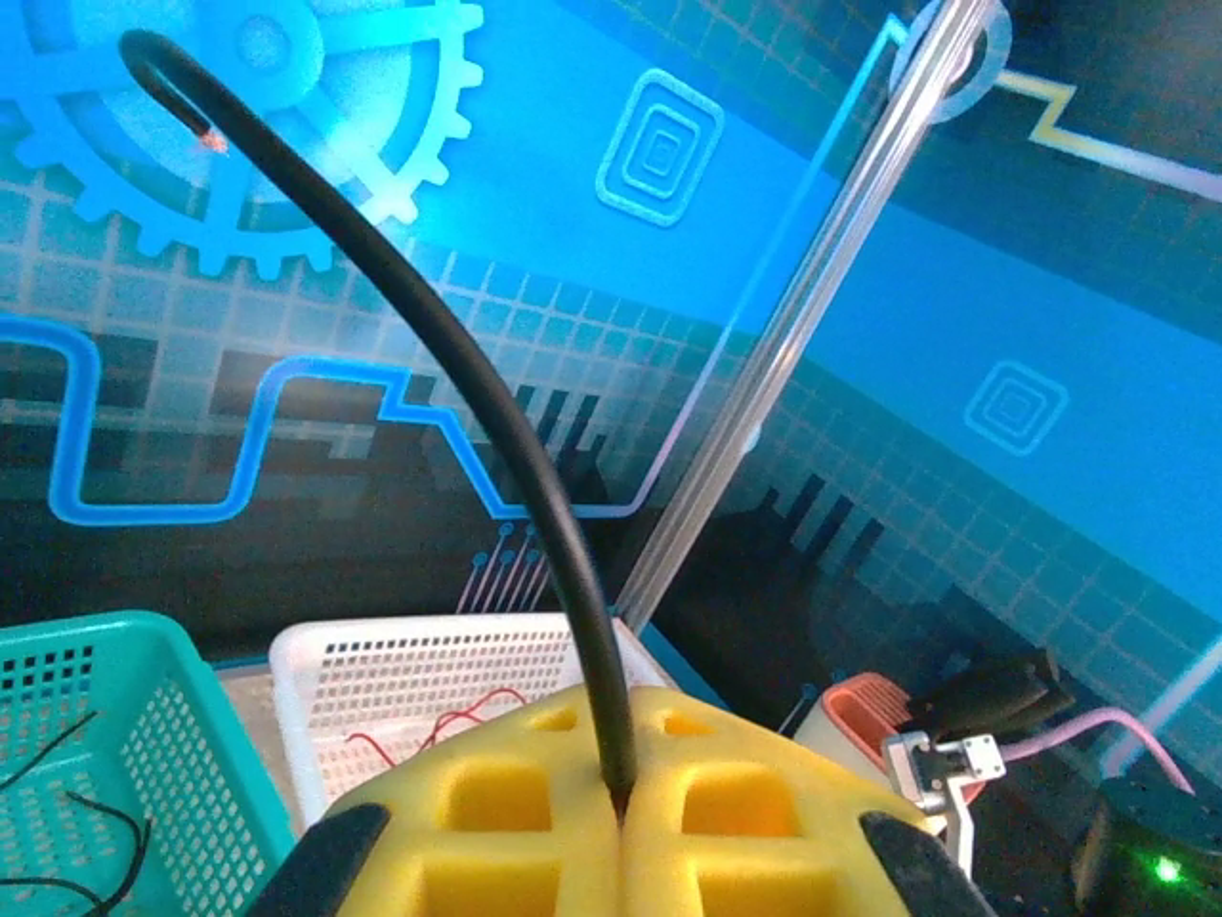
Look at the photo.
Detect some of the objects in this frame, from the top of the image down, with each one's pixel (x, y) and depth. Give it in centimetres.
1. metal pole: [896, 138], 77.4 cm
2. white plastic basket: [388, 681], 63.8 cm
3. green plastic basket: [165, 742], 49.9 cm

